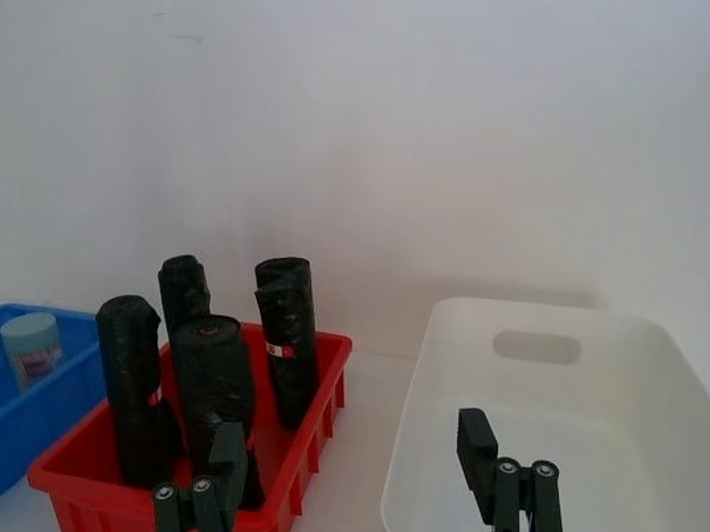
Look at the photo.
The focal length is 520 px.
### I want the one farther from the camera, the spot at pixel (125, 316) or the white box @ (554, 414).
the white box @ (554, 414)

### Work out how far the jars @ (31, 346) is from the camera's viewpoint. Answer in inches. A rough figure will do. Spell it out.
nineteen inches

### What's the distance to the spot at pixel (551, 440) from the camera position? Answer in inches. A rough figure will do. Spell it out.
eighteen inches

